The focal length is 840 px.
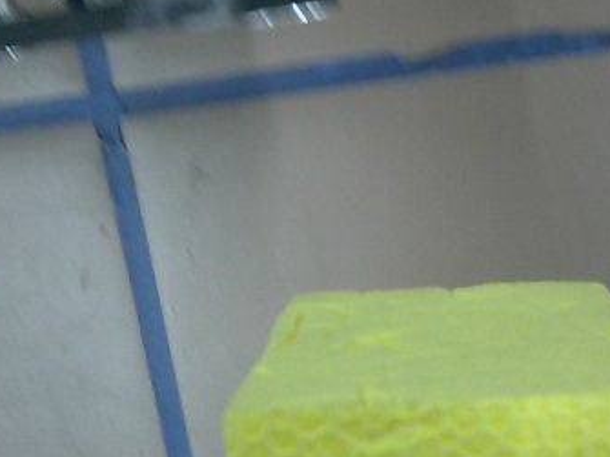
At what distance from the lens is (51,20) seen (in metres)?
0.258

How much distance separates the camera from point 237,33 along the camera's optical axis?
28.9 cm

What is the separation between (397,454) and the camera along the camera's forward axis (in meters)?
0.110

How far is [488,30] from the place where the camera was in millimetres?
270

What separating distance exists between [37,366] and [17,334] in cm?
1.5

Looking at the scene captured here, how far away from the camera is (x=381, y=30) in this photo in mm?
278

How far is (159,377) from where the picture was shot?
0.337m

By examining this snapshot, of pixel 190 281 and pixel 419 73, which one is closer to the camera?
pixel 419 73

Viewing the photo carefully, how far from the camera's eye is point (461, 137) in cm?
28.3

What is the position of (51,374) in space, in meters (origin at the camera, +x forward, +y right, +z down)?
(0.347, -0.098, 0.056)

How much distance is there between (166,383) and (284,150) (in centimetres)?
10.6

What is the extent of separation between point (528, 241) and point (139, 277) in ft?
0.475

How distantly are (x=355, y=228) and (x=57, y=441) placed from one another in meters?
0.154

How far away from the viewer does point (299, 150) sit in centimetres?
29.7

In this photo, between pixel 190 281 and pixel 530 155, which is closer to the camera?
pixel 530 155

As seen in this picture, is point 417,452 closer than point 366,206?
Yes

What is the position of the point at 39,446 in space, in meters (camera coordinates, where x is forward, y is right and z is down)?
(0.359, -0.106, 0.087)

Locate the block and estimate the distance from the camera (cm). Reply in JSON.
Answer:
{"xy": [461, 441], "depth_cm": 10.8}
